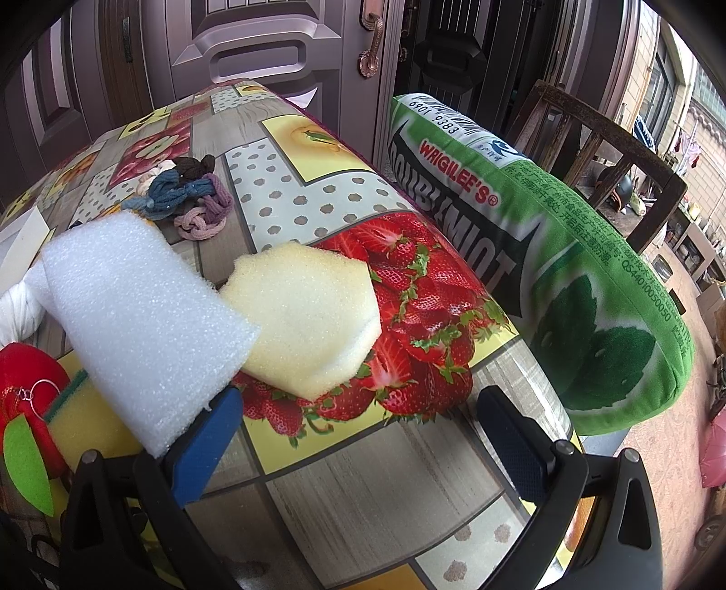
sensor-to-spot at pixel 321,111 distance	78.6 cm.
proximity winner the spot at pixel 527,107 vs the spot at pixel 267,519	The spot at pixel 267,519.
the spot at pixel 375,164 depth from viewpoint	105.8 cm.
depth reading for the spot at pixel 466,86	112.6 cm.
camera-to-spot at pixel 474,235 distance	34.1 cm.
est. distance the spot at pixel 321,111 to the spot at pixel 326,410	99.5 cm.
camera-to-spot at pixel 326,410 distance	10.6 cm.
